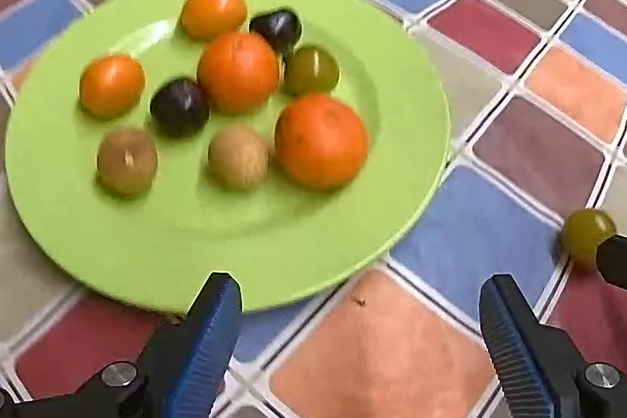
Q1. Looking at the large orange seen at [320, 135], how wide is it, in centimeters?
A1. 3.9 cm

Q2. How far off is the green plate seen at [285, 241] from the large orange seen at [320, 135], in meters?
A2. 0.044 m

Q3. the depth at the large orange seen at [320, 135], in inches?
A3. 7.5 in

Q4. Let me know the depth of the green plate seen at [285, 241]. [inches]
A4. 7.2 in

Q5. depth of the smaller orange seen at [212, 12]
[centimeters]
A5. 24.7 cm

